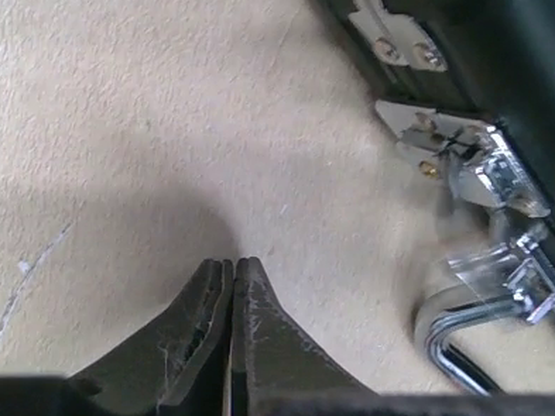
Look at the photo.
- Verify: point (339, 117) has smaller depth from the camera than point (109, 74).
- No.
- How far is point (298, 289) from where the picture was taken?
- About 16.6cm.
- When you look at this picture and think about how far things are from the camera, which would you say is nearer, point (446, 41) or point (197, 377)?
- Point (197, 377).
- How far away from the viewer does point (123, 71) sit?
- About 13.2cm.
